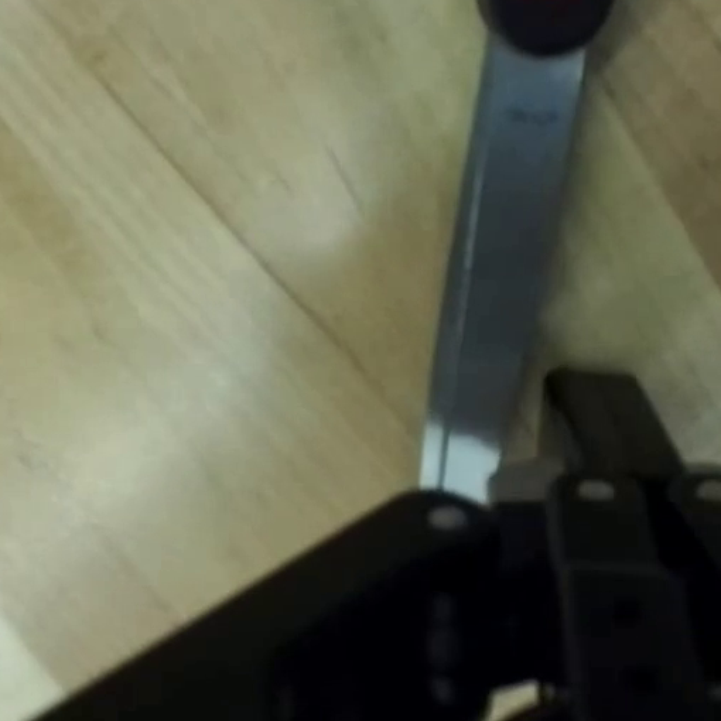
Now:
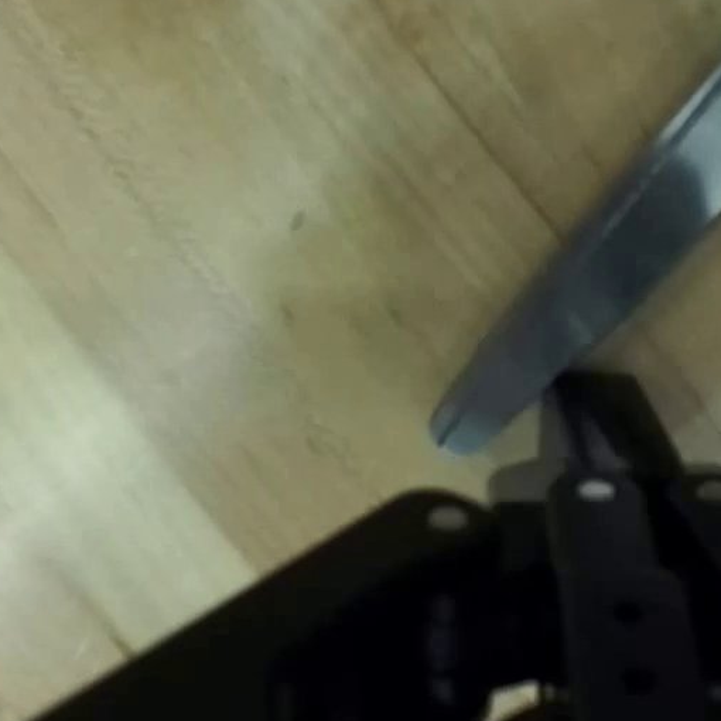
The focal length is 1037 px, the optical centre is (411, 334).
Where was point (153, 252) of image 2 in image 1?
out of view
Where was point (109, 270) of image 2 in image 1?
out of view
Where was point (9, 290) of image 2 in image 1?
out of view
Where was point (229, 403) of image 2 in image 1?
out of view
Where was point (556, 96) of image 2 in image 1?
[240, 117]
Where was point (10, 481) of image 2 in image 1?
out of view
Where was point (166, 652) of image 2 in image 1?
on the gripper
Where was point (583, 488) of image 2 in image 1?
on the gripper
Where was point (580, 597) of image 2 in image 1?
on the gripper
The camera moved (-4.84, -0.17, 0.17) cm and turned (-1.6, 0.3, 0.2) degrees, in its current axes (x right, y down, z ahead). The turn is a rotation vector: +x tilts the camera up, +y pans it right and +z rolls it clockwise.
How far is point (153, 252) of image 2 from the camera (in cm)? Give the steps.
Match in image 1: out of view, so can't triangulate
Depth by eye ≈ 16.1 cm
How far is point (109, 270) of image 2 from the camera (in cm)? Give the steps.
Match in image 1: out of view, so can't triangulate
Depth by eye ≈ 16.2 cm
